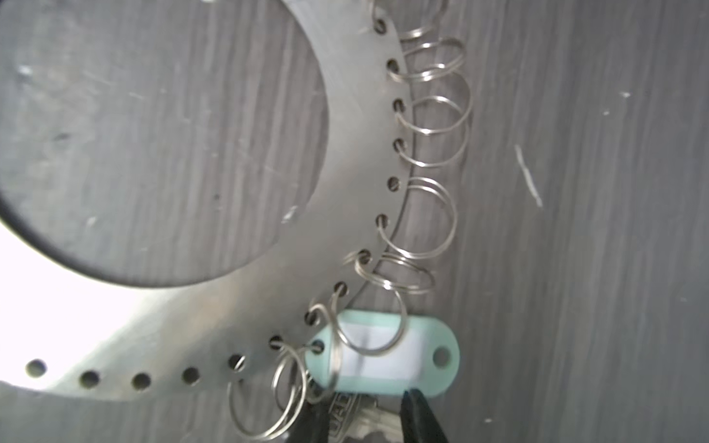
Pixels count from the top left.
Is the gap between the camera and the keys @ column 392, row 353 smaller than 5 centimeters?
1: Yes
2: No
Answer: 2
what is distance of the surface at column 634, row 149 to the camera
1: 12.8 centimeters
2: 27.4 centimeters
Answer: 1
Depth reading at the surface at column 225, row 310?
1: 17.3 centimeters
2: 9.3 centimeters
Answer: 2
